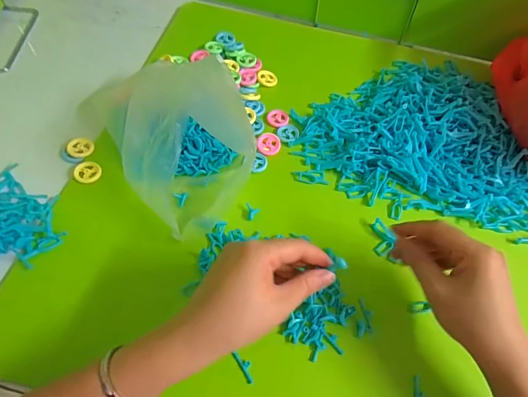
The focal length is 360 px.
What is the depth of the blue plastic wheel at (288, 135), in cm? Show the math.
Edges: (276, 133), (299, 133)
True size ≈ 2.9 cm
Size in the image = 299 - 276 = 23 px
Distance = focal length * true size / size in the image = 360 * 2.9 / 23 = 45.4 cm
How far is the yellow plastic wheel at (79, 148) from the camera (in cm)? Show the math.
Edges: (65, 148), (94, 148)
True size ≈ 3.4 cm
Size in the image = 94 - 65 = 29 px
Distance = focal length * true size / size in the image = 360 * 3.4 / 29 = 42.2 cm
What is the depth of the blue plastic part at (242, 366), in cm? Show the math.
Edges: (234, 351), (251, 384)
True size ≈ 3.4 cm
Size in the image = sqrt((251 - 234)^2 + (384 - 351)^2) = 37 px
Distance = focal length * true size / size in the image = 360 * 3.4 / 37 = 33.1 cm
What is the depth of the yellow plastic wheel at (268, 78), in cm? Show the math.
Edges: (257, 78), (277, 78)
True size ≈ 2.8 cm
Size in the image = 277 - 257 = 20 px
Distance = focal length * true size / size in the image = 360 * 2.8 / 20 = 50.4 cm
